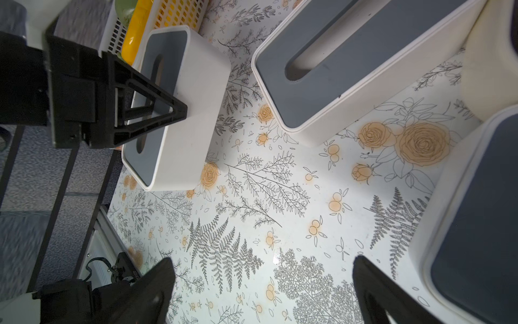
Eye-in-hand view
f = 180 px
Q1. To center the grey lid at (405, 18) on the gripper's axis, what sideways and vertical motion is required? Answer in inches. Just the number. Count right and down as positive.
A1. +4.5, -4.7

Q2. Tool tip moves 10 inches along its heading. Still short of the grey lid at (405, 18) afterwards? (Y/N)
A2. N.

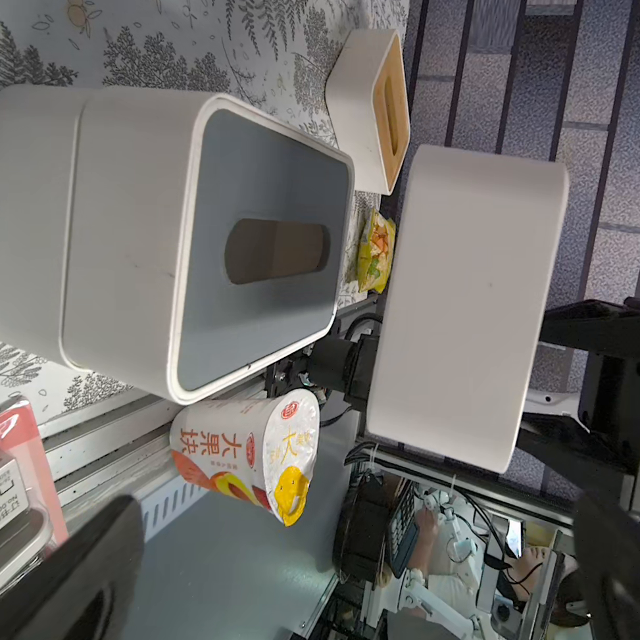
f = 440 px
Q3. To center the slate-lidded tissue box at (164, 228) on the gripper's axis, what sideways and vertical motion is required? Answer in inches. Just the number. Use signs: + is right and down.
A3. -2.8, -0.8

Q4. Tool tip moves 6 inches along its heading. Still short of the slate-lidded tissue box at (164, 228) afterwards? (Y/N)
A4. N.

